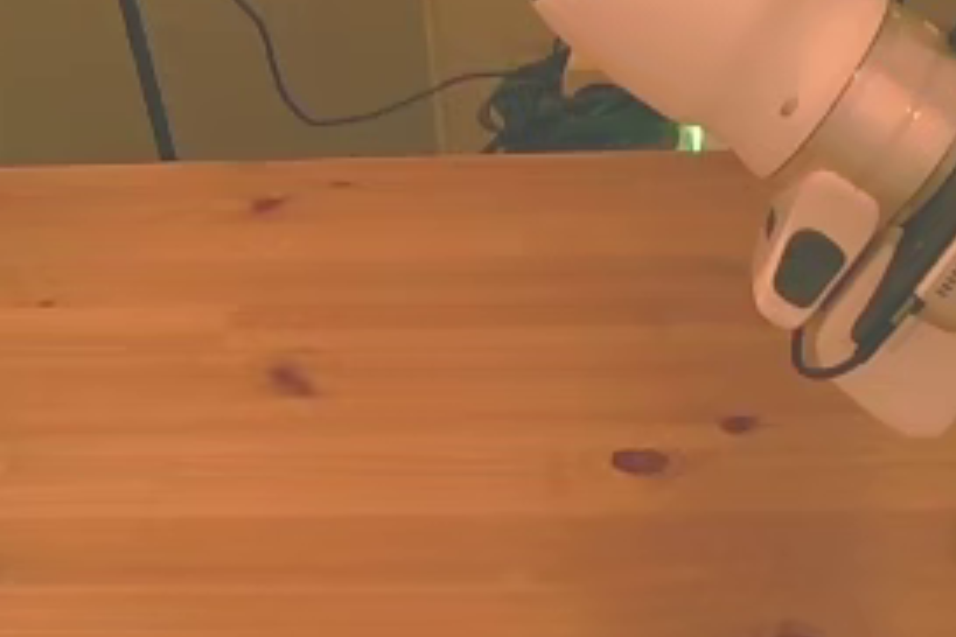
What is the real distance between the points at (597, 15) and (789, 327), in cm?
14.5
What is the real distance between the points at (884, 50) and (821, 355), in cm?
12.6
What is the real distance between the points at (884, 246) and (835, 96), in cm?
6.3
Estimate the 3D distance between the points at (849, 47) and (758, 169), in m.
0.061
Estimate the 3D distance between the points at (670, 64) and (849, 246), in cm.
9.9
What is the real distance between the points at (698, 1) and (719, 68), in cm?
2.6
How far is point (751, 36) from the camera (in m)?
0.507
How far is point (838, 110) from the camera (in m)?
0.511
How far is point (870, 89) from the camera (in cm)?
51.0
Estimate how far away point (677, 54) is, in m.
0.513
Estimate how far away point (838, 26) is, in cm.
51.4
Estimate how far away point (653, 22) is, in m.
0.509
